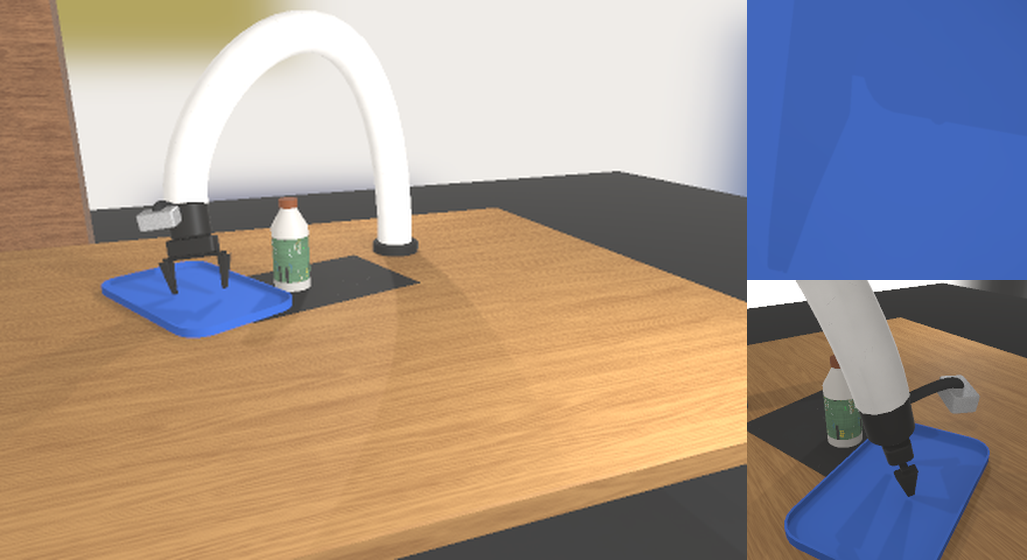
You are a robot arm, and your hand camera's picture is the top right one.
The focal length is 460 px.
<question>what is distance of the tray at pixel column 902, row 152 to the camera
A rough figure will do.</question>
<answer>128 millimetres.</answer>
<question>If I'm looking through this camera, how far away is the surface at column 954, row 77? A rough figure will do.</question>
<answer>124 millimetres.</answer>
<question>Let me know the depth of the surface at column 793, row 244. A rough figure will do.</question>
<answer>137 millimetres.</answer>
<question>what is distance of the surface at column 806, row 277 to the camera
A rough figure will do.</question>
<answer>137 millimetres.</answer>
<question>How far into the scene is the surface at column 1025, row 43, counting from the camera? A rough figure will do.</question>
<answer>119 millimetres.</answer>
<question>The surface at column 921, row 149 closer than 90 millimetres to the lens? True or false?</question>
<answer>False.</answer>
